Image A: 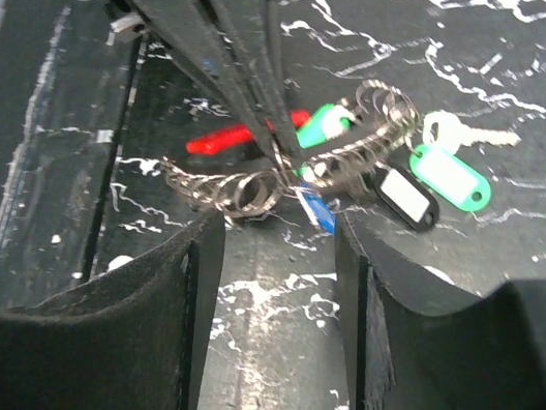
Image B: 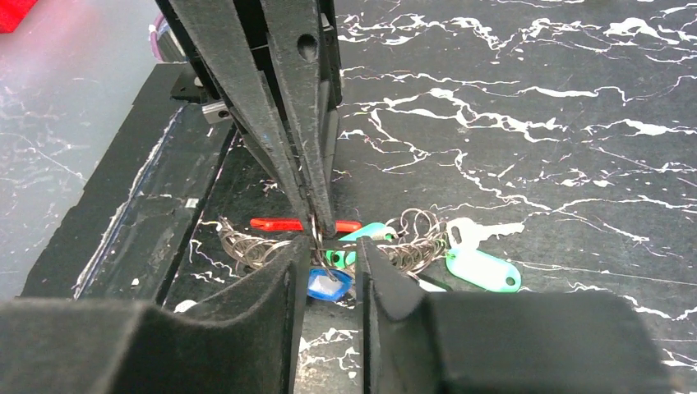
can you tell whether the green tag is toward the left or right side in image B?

right

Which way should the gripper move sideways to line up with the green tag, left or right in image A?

right

